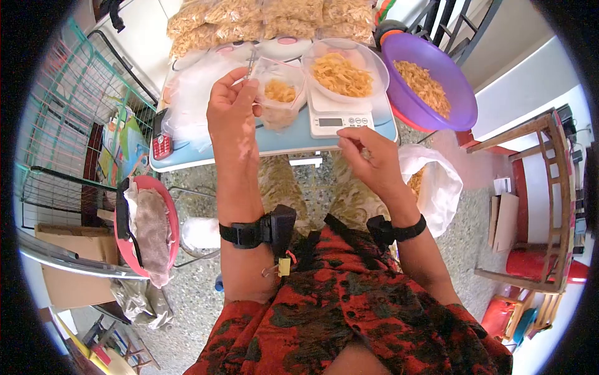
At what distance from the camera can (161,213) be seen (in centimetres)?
35.0

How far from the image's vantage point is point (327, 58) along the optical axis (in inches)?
13.13

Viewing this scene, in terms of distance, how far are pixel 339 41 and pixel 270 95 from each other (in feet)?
1.083

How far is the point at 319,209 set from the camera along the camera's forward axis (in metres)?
0.873

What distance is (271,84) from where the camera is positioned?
294 mm

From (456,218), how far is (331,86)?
1.154 m

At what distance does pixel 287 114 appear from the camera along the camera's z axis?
1.026 ft

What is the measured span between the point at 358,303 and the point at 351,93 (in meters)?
0.354

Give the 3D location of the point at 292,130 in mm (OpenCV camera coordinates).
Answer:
(-30, -116, 378)

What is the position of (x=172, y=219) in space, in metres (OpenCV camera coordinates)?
(-0.347, 0.081, 0.405)

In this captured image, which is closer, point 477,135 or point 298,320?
point 298,320

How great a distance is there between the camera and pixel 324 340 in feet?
0.502

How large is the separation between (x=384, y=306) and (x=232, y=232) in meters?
0.219

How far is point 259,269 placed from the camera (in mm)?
252

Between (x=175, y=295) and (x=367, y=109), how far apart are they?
124.0cm

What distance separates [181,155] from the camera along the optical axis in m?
0.341

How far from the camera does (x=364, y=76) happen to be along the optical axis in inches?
13.78

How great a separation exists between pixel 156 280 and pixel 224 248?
12.84 inches

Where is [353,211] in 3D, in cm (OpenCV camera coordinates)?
(12.3, 6.4, 49.8)
